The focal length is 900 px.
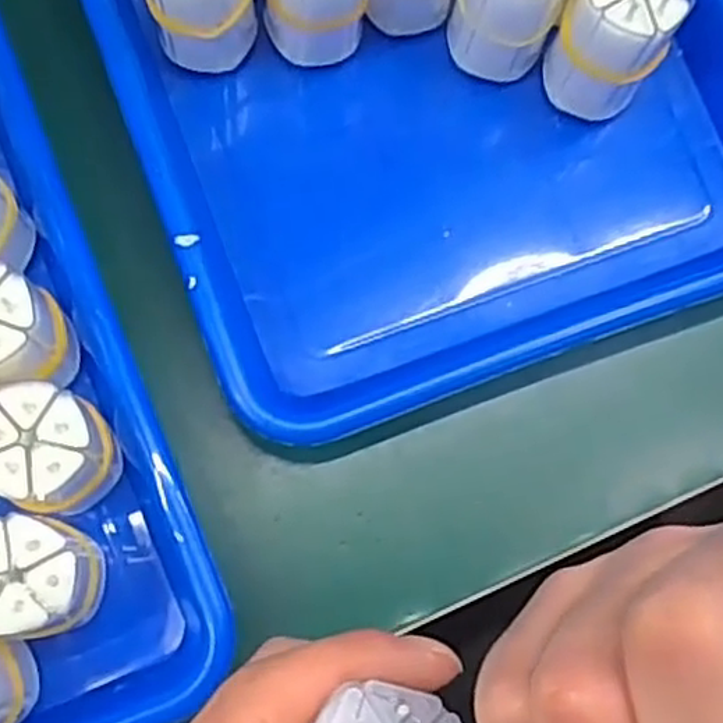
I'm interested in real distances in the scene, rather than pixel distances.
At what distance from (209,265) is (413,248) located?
0.085 meters

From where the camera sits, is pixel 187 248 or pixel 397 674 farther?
pixel 187 248

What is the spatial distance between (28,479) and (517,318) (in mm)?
190

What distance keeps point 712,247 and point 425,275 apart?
11.6 cm

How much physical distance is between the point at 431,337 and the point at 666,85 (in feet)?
0.496

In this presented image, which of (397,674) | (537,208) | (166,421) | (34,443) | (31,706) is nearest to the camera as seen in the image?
(397,674)

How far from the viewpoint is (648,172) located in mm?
388

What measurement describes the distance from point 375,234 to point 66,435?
155 millimetres

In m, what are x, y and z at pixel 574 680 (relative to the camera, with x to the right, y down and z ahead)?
(0.032, 0.047, 0.129)

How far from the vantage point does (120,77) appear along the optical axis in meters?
0.349

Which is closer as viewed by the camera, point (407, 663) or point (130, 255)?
point (407, 663)

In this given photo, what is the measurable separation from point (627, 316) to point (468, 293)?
62 millimetres

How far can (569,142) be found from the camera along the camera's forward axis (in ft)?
1.282

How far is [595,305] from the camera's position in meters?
0.351

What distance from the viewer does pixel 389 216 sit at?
378mm

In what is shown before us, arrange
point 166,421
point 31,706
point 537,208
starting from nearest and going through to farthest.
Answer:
point 31,706
point 166,421
point 537,208

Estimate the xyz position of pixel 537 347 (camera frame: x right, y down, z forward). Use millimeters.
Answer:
(67, -4, 343)

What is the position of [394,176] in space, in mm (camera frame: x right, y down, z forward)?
(14, -76, 383)

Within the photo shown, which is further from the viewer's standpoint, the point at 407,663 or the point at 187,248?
the point at 187,248

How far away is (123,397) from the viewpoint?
32.3 centimetres

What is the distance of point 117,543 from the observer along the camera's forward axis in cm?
32.9

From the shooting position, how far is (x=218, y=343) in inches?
12.98

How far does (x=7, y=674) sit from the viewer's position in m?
0.284
